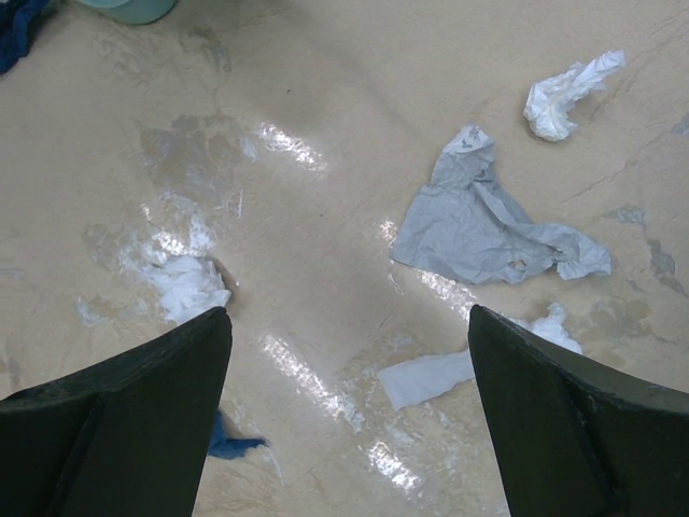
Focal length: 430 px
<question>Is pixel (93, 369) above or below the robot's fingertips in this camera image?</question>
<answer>Below.</answer>
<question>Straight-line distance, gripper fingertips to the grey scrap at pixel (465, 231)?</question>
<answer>158 millimetres.</answer>
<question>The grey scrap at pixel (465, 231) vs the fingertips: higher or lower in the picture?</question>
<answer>Higher.</answer>
